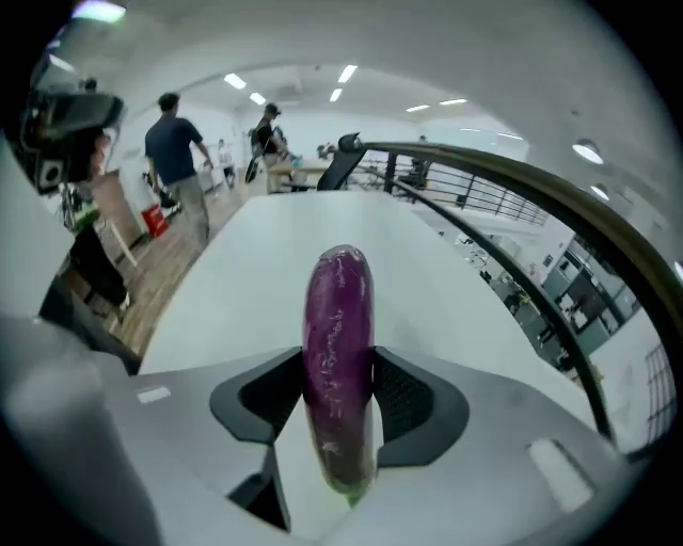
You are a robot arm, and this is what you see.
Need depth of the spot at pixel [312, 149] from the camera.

Seen from the camera, the spot at pixel [312, 149] lies at a depth of 612.0 centimeters.

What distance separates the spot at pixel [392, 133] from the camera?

Relative to the camera, the spot at pixel [392, 133] sits at a depth of 545.4 centimeters.

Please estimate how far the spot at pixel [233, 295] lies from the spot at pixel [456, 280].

Measured in 3D, the distance from the spot at pixel [233, 295] to the spot at pixel [456, 280] is 41.3 centimeters.

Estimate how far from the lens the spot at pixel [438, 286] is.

The distance between the lens and the spot at pixel [438, 286] is 27.2 centimeters.

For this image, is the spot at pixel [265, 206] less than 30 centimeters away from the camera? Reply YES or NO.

NO

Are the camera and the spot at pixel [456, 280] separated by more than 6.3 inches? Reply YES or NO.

YES

